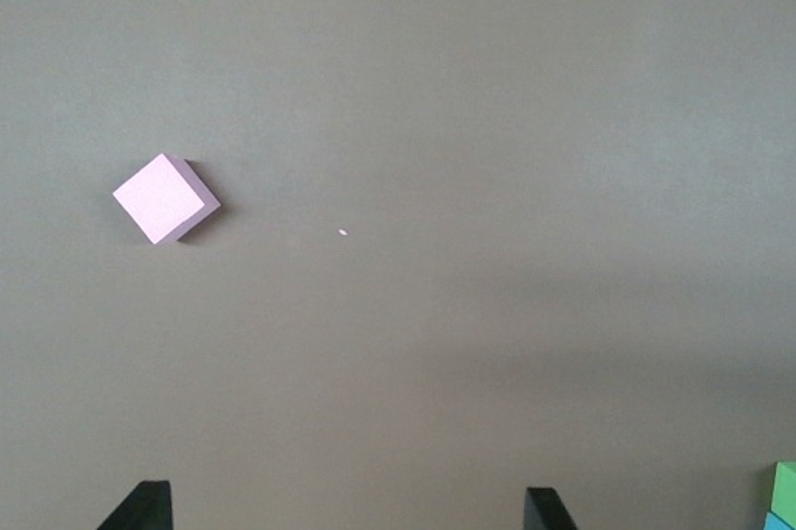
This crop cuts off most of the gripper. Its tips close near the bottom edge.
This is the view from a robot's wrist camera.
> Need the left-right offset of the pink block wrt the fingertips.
Left 18.9 centimeters.
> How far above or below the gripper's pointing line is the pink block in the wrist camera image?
Up 11.2 centimeters.
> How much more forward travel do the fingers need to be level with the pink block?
37.7 centimeters.
